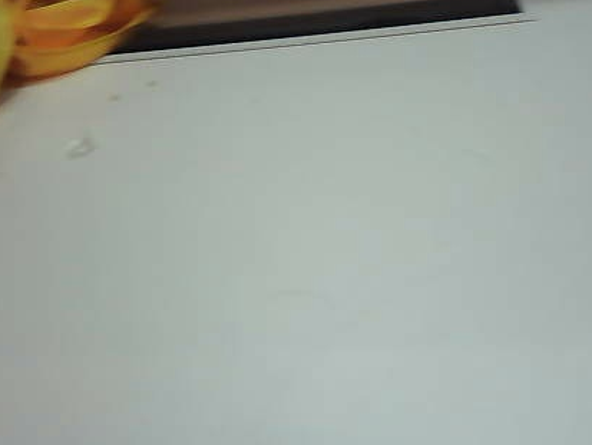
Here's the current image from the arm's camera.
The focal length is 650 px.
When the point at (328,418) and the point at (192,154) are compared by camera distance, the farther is the point at (192,154).
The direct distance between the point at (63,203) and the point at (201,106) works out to 12.6 cm.
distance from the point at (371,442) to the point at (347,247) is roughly 11.1 cm
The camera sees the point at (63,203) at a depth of 39.7 cm.
